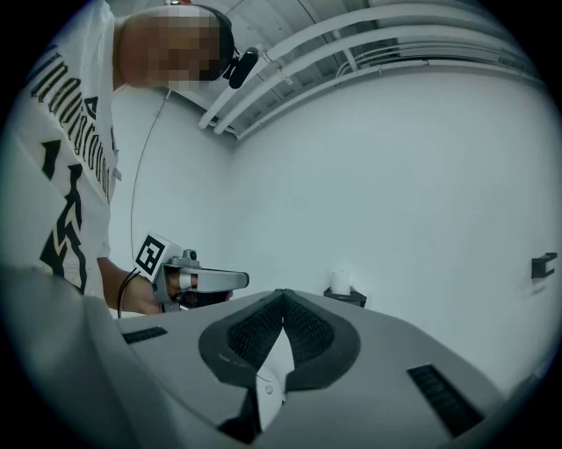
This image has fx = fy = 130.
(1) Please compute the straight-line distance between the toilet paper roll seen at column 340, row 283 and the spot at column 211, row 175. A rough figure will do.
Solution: 1.46m.
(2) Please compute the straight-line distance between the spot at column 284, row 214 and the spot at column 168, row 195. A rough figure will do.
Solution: 0.99m.
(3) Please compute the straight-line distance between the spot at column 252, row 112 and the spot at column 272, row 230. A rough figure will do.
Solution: 1.57m.
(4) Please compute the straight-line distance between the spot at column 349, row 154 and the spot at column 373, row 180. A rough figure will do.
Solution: 0.22m.
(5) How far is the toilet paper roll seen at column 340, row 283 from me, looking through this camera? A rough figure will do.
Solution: 0.52m.
